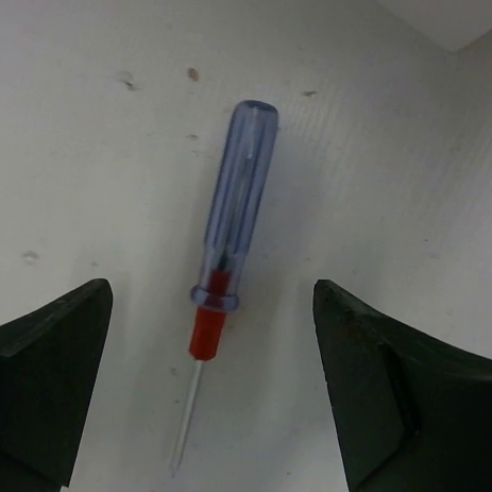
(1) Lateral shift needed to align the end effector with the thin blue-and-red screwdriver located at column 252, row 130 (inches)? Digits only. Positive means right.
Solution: 0.6
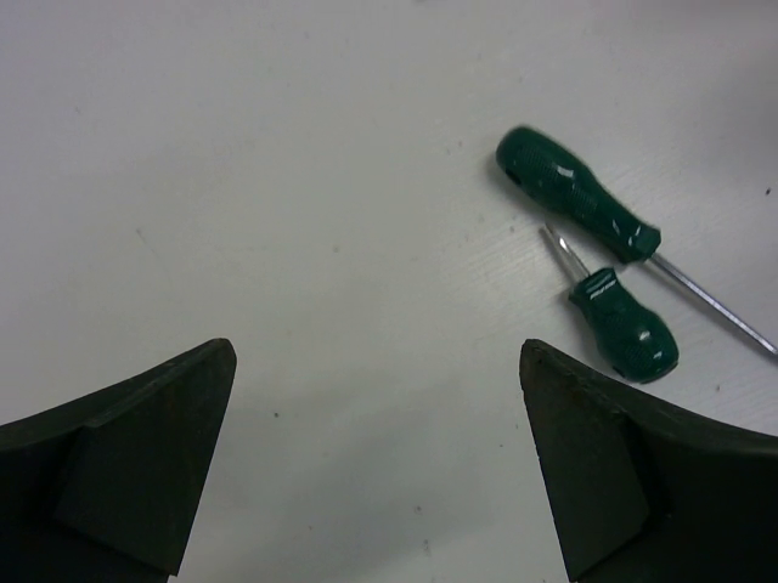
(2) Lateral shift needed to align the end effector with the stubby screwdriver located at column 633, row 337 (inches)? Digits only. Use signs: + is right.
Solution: 4.8
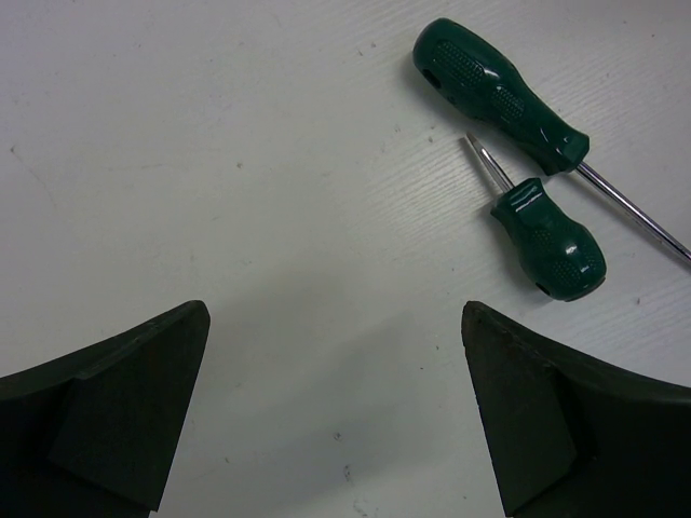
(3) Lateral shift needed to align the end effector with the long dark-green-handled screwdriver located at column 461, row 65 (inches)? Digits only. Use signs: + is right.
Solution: 2.2
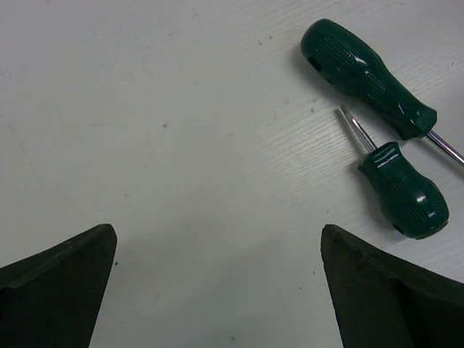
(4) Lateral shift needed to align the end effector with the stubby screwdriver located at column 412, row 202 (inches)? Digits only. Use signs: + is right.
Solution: 4.4
